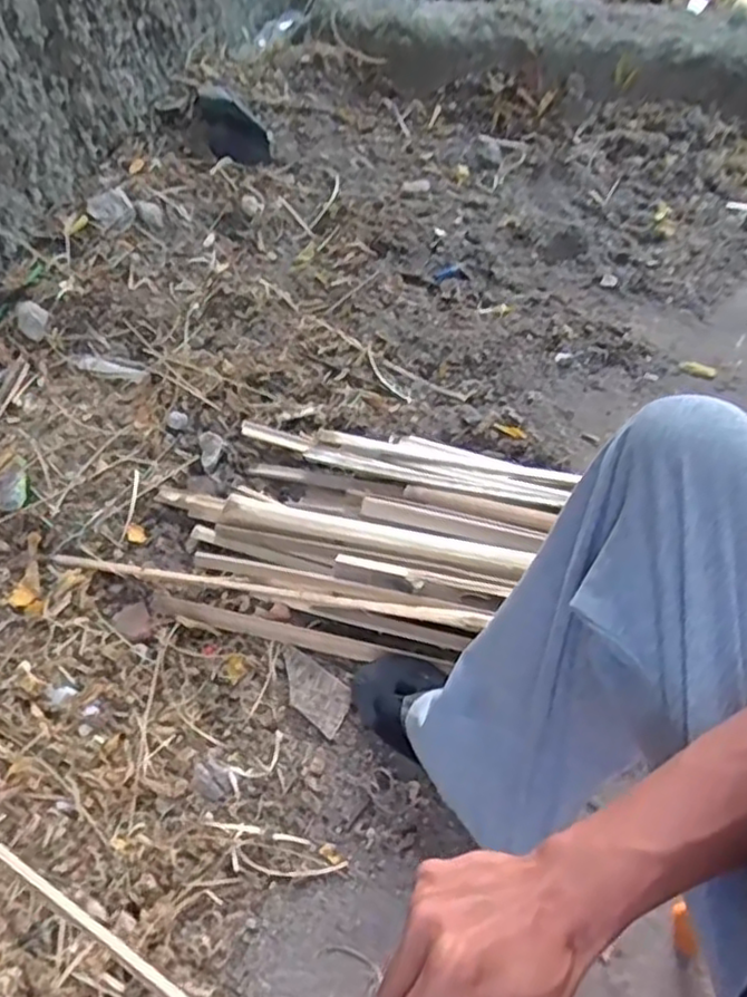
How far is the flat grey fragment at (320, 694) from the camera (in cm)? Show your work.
Opposite edges: (282, 654), (350, 708)
True size ≈ 10.1 cm
Apparent size = √((350 - 282)² + (708 - 654)²) = 87 px
Focal length ≈ 730 px
Distance = focal length × true size / apparent size = 730 × 10.1 / 87 = 84.7 cm
